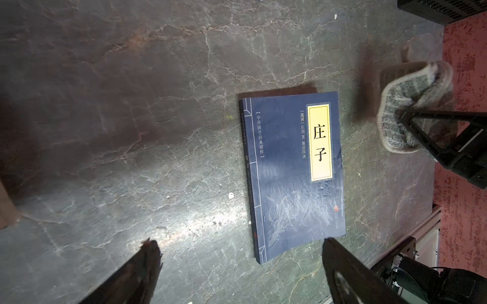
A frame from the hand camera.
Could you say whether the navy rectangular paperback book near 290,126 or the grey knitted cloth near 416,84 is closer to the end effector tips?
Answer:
Of the grey knitted cloth near 416,84 and the navy rectangular paperback book near 290,126, the fingertips are closer to the navy rectangular paperback book.
